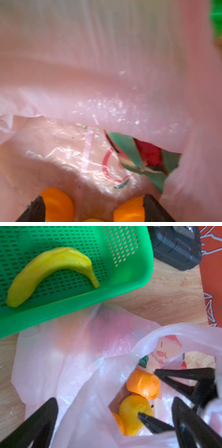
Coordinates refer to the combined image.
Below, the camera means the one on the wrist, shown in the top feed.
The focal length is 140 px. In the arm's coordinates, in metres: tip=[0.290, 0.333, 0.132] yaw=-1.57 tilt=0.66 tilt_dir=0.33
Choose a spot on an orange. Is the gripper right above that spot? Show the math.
Orange: pixel (59, 209)
Spot straight below the gripper: (113, 171)
Offset right in the picture ≈ -0.059 m
Offset up in the picture ≈ -0.035 m
Picture right, in the arm's axes = (cos(yaw), sin(yaw)) = (cos(-1.57), sin(-1.57)) = (0.001, -1.000)
Picture up, in the arm's axes = (-sin(yaw), cos(yaw)) = (1.000, 0.001)
Move = offset right * picture right + offset up * picture up = -0.059 * (0.001, -1.000) + (-0.035) * (1.000, 0.001) = (-0.035, 0.059) m
Target = tip + move = (0.290, 0.333) + (-0.035, 0.059) = (0.255, 0.392) m
Distance to move = sqrt((-0.035)^2 + 0.059^2) = 0.069 m
Lined up (within 0.02 m)? 0.069 >= 0.02, so no
